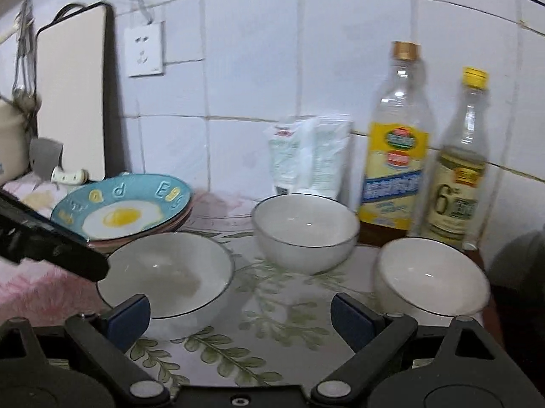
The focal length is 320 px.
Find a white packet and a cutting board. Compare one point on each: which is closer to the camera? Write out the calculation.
White packet: at (308, 157), depth ≈ 41.5 cm
Cutting board: at (72, 102), depth ≈ 55.4 cm
Comparison: 41.5 < 55.4
Closer to the camera: white packet
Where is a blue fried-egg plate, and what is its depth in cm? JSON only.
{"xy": [123, 208], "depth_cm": 44.9}
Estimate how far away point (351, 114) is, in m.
0.393
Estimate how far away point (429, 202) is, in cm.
35.5
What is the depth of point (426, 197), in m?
0.360
